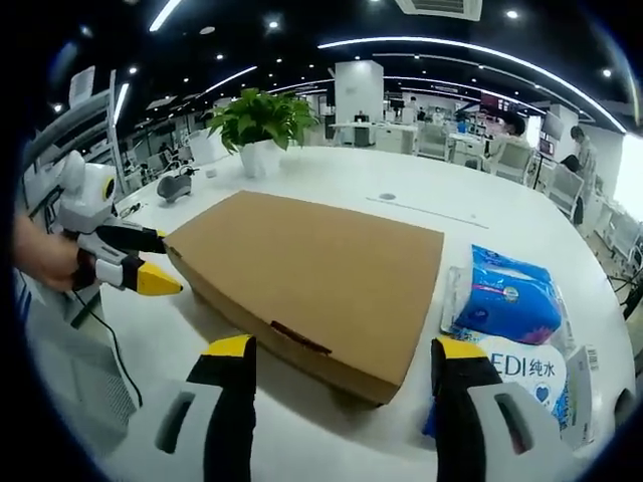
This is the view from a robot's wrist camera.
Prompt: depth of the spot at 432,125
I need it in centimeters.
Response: 242.5

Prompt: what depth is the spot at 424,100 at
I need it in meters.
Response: 4.933

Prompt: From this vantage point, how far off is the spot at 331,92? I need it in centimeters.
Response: 495.3

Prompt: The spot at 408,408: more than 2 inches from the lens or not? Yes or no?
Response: yes

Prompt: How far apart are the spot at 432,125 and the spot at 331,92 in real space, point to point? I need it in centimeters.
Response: 400.3

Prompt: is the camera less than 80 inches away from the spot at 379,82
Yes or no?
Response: no

